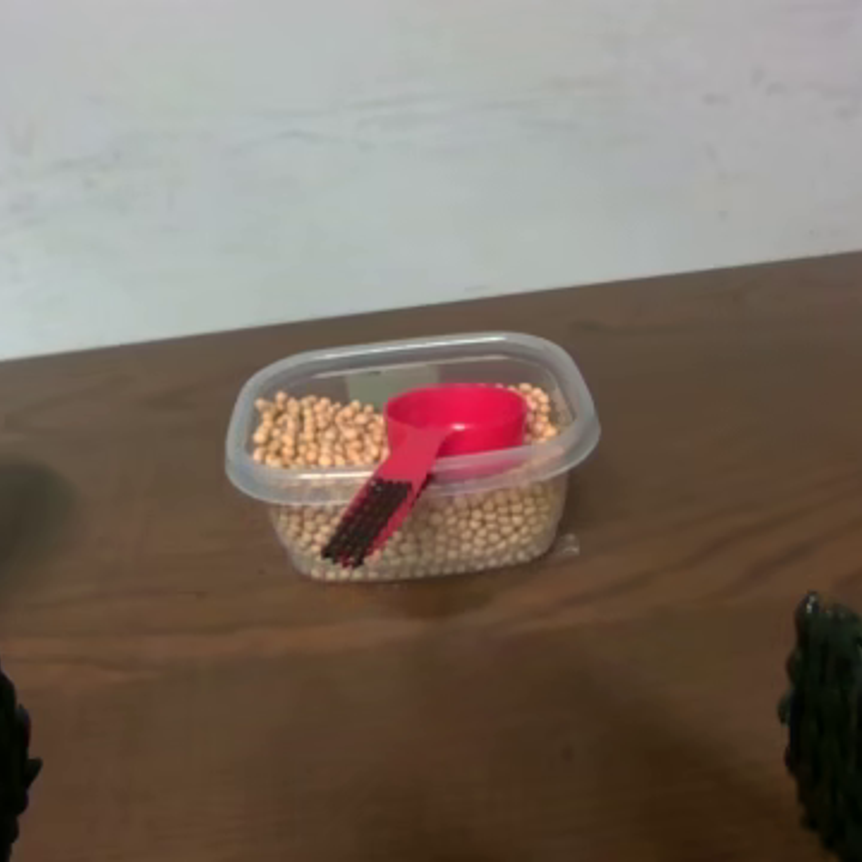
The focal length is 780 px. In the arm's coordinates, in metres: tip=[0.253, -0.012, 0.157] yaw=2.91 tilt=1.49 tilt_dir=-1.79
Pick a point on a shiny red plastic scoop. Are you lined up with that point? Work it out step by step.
Shiny red plastic scoop: pixel (475, 417)
Going straight down, the gripper lands: below the picture
Gap right in the picture: about 0.033 m
Gap up in the picture: about 0.258 m
Picture right, in the arm's axes = (cos(yaw), sin(yaw)) = (cos(2.91), sin(2.91)) = (-0.973, 0.230)
Picture up, in the arm's axes = (-sin(yaw), cos(yaw)) = (-0.230, -0.973)
Move = gap right * picture right + gap up * picture up = 0.033 * (-0.973, 0.230) + 0.258 * (-0.230, -0.973) = (-0.091, -0.243) m
Goal = tip + move = (0.253, -0.012) + (-0.091, -0.243) = (0.162, -0.255) m
Distance to move = sqrt((-0.091)^2 + (-0.243)^2) = 0.259 m
Lined up (within 0.02 m)? 0.259 >= 0.02, so no
